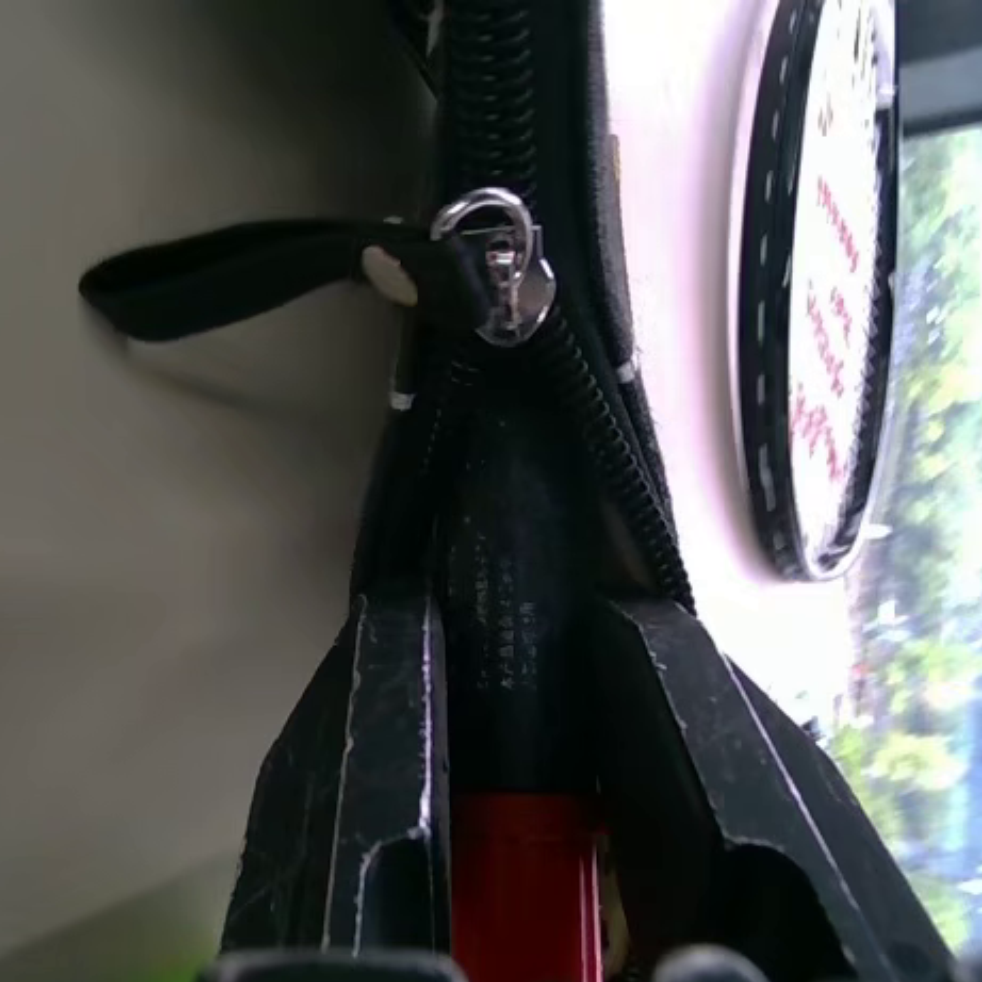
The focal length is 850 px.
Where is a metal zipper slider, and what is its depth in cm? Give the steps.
Location: (516, 256)
Edge pixels: (468, 195), (533, 331)
Size in pixels = √((533 - 468)² + (331 - 195)²) = 151 px
Real size ≈ 1.5 cm
Distance = focal length · real size / size in pixels = 850 · 1.5 / 151 = 8.4 cm
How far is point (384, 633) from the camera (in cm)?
8.0
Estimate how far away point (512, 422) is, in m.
0.090
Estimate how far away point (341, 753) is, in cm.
6.4
